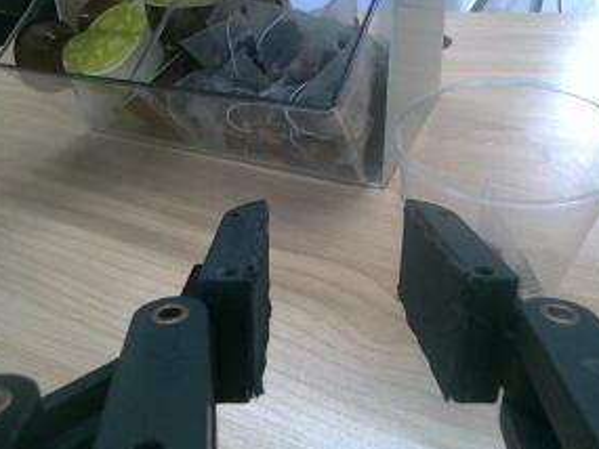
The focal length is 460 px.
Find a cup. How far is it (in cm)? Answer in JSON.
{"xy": [515, 154], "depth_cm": 16.8}
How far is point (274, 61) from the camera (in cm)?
27.4
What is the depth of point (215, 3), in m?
0.303
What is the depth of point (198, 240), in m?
0.263
